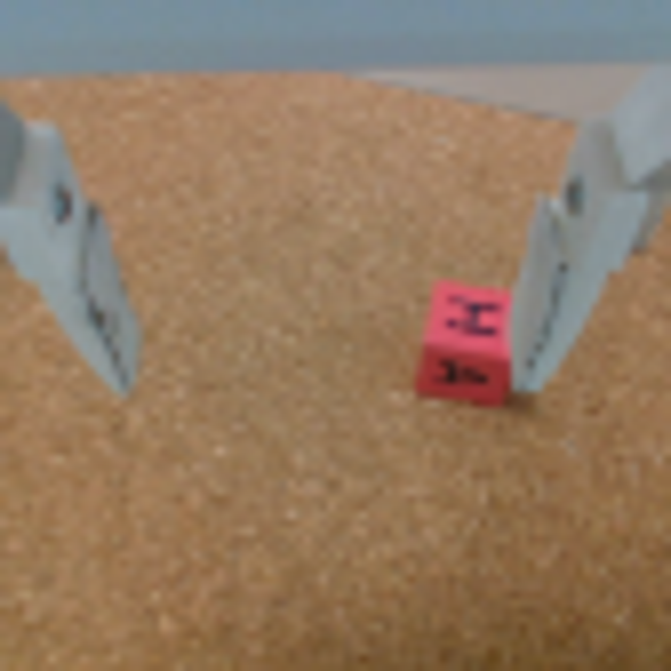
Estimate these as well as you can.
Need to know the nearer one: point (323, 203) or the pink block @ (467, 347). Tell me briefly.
The pink block @ (467, 347), I think.
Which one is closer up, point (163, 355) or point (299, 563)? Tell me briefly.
Point (299, 563), I think.
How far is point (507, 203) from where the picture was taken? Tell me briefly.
Point (507, 203) sits about 41.5 centimetres away.
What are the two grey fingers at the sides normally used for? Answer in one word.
Gripping
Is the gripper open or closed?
The gripper is open, with its two fingers spread apart.
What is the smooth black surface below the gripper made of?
The surface isn't smooth and black; it is brown and speckled, like cork.
